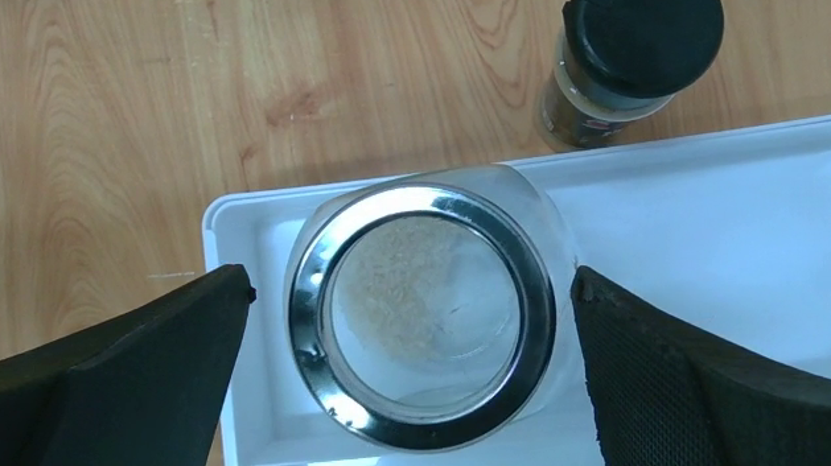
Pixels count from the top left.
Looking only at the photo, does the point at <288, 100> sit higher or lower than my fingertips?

higher

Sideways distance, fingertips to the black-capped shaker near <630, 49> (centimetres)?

5.9 cm to the right

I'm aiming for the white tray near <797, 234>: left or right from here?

right

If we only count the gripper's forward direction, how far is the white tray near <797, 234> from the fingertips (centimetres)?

about 6.3 cm

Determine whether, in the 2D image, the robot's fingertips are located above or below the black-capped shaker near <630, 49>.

below

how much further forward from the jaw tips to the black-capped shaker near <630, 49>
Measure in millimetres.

about 45 mm

